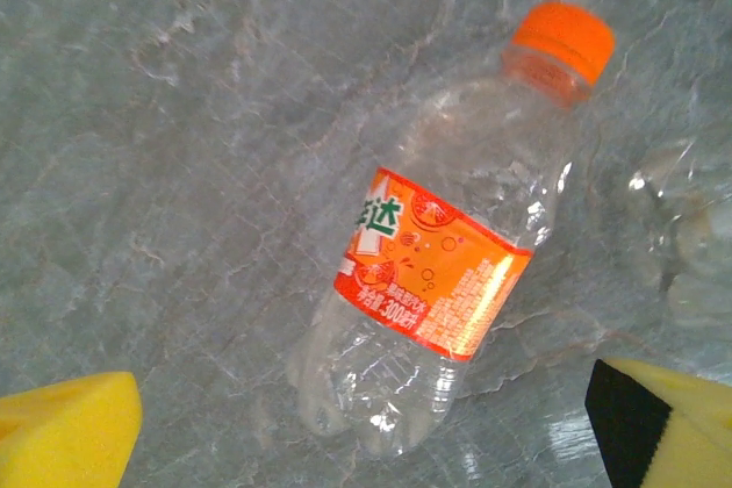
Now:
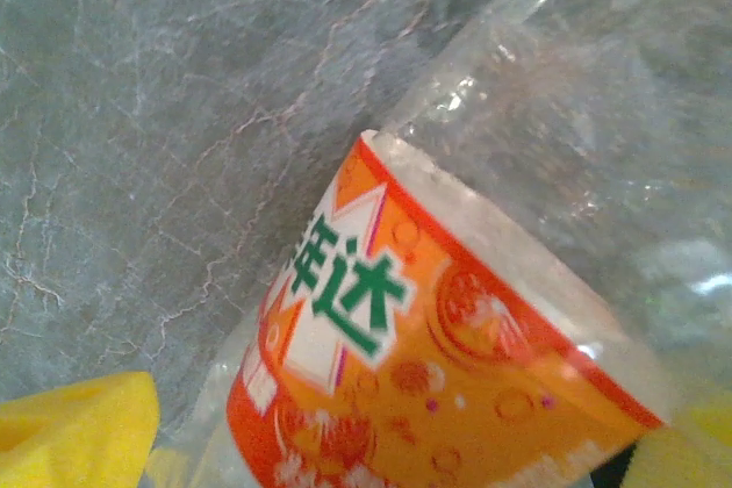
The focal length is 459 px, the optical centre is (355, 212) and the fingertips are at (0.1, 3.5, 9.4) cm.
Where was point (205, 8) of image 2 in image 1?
[278, 92]
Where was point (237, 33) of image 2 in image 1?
[294, 105]
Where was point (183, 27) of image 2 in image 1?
[266, 102]
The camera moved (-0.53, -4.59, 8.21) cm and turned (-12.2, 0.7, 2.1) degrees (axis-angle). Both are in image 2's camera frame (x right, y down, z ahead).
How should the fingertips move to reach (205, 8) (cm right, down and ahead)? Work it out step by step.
In image 1: (278, 92)
Lens distortion: small
Corrected for the turn = (278, 92) rotated by (12.2, -0.7, -2.1) degrees = (259, -17)
Parallax in x = 259 − 205 = 54 px
Pixels from centre = 259 − 355 = -96 px
Depth = (focal length × move right − pixels from centre × move ahead) / parallax = (459 × (-0.53) − (-96) × 8.21) / 54 = (-243.27 − (-788.16)) / 54 = 544.89 / 54 = 10.1 cm
Right of the camera = (x − centre x) × depth / focal length = (205 − 355) × 10.1 / 459 = -3.3 cm
Down from the camera = (y − centre y) × depth / focal length = (8 − 212) × 10.1 / 459 = -4.5 cm
Offset = (right, down, depth) − fingertips = (-3.3, -4.5, 10.1) − (0.1, 3.5, 9.4) = (-3.4, -8.0, 0.7) cm
Is that point where the fingertips would close? no
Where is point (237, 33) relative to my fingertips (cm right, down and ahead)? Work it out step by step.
In image 1: (294, 105)
Lens distortion: small
Corrected for the turn = (294, 105) rotated by (12.2, -0.7, -2.1) degrees = (277, -3)
Parallax in x = 277 − 237 = 40 px
Pixels from centre = 277 − 355 = -78 px
Depth = (focal length × move right − pixels from centre × move ahead) / parallax = (459 × (-0.53) − (-78) × 8.21) / 40 = (-243.27 − (-640.38)) / 40 = 397.11 / 40 = 9.9 cm
Right of the camera = (x − centre x) × depth / focal length = (237 − 355) × 9.9 / 459 = -2.5 cm
Down from the camera = (y − centre y) × depth / focal length = (33 − 212) × 9.9 / 459 = -3.9 cm
Offset = (right, down, depth) − fingertips = (-2.5, -3.9, 9.9) − (0.1, 3.5, 9.4) = (-2.6, -7.4, 0.5) cm
Is that point where the fingertips would close? no
